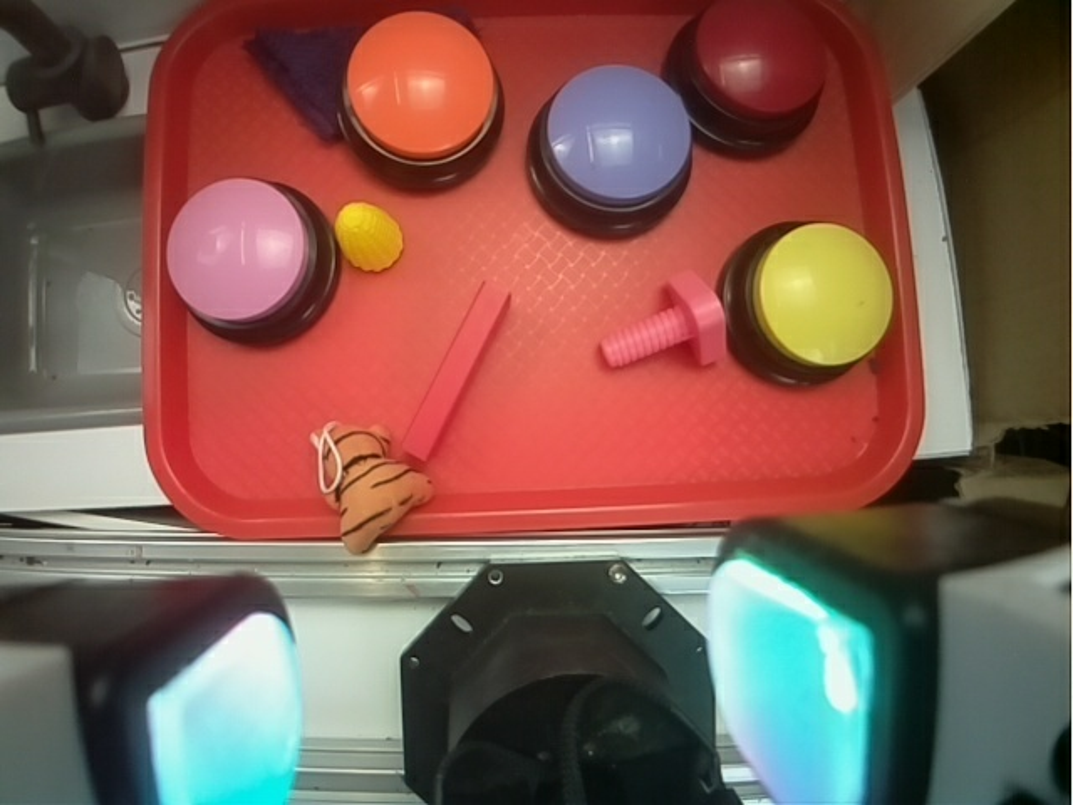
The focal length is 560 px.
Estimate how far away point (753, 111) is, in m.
0.280
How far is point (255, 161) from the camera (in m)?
0.291
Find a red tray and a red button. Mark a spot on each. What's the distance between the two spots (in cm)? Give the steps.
Red tray: at (554, 490), depth ≈ 29.0 cm
Red button: at (758, 57), depth ≈ 27.2 cm
Gap across the image ≈ 24.8 cm
Depth gap = 29.0 - 27.2 = 1.8 cm
Straight-line distance = √(gap across the image² + depth gap²) = √(24.8² + 1.8²) = 24.9 cm
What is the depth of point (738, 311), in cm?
28.0
